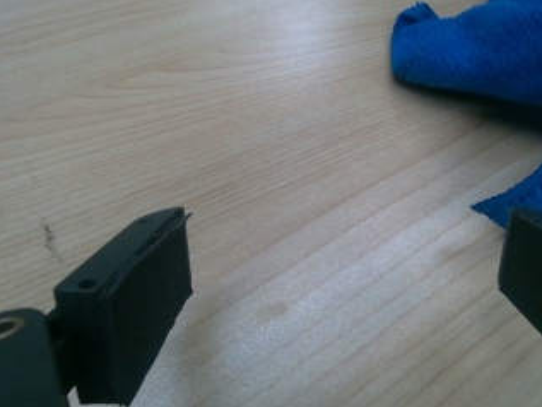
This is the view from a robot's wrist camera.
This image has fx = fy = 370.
[request] Estimate the camera's range to the spot at [161, 312].
[reply] 8.2cm.
[request] Less than 26cm between the lens and the spot at [288, 317]? Answer yes or no.
[reply] Yes.
[request] Does the spot at [288, 139] fall at a range of less than 30cm from the camera? Answer yes or no.
[reply] Yes.
